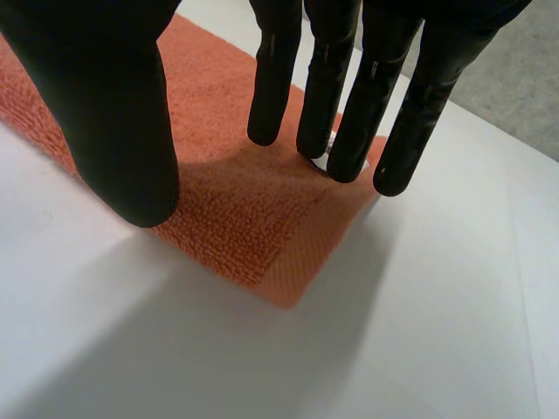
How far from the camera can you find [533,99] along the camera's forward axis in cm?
50.3

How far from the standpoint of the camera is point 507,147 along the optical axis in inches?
19.01

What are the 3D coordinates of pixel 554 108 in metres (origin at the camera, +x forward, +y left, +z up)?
(0.496, -0.404, 0.143)

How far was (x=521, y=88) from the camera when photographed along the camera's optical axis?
1.654 ft

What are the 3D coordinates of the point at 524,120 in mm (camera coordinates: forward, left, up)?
(518, -377, 132)

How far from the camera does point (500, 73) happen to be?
0.508m

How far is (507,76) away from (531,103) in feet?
0.178

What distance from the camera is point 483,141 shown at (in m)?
0.468

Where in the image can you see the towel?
(237, 202)

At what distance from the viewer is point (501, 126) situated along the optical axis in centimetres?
53.5

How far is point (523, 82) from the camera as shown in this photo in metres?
0.500

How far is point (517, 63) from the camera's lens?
0.494 m

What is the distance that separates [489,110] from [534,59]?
0.083 metres
